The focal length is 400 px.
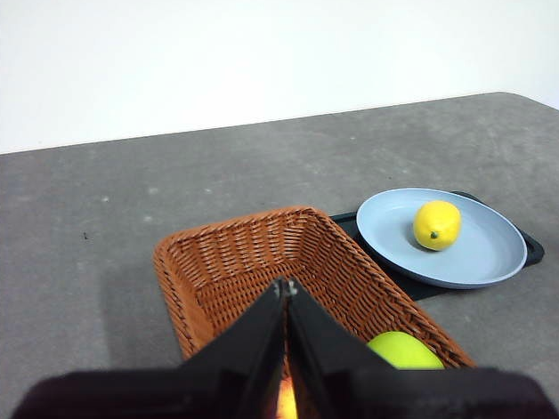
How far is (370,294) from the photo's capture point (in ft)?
1.270

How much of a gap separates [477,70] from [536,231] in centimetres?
59.7

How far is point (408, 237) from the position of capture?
20.75 inches

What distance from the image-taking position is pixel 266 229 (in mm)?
460

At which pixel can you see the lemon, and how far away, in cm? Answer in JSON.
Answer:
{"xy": [436, 224], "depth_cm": 47.9}

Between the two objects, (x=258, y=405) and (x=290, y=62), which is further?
(x=290, y=62)

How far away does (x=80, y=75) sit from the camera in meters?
0.665

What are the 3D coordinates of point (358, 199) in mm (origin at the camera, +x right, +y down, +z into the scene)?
(119, -15, 609)

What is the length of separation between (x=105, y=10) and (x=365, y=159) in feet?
1.585

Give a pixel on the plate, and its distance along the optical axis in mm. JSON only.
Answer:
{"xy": [480, 254], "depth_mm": 504}

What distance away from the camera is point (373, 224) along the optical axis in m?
0.538

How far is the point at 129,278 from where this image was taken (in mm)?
455

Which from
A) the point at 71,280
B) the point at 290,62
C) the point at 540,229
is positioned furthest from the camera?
the point at 290,62

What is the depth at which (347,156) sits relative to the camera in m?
0.725

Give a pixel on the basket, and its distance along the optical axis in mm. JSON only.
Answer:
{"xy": [233, 261], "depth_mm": 450}

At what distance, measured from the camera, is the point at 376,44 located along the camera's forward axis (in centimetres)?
85.0

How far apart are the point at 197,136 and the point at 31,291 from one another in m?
0.415

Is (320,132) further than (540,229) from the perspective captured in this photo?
Yes

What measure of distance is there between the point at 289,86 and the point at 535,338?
61.5 cm

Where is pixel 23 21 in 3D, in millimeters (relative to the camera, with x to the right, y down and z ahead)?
(-374, -275, 596)
